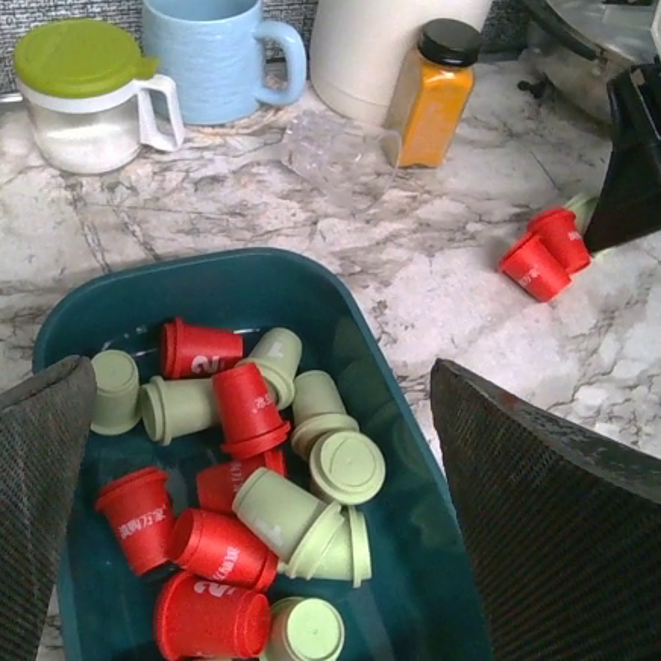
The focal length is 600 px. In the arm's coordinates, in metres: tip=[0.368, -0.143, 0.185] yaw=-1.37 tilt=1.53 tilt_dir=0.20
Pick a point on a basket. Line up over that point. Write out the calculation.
Basket: at (237, 258)
Where the gripper would land: (221, 531)
Offset right in the picture ≈ 0.001 m
Offset up in the picture ≈ 0.139 m
Picture right, in the arm's axes = (cos(yaw), sin(yaw)) = (cos(-1.37), sin(-1.37)) = (0.199, -0.980)
Picture up, in the arm's axes = (-sin(yaw), cos(yaw)) = (0.980, 0.199)
Move = offset right · picture right + offset up · picture up = 0.001 · (0.199, -0.980) + 0.139 · (0.980, 0.199) = (0.136, 0.027) m
Target = tip + move = (0.368, -0.143) + (0.136, 0.027) = (0.504, -0.116) m
Distance to move = √(0.136² + 0.027²) = 0.139 m
Lined up to begin with (within 0.02 m)? 0.139 ≥ 0.02, so no
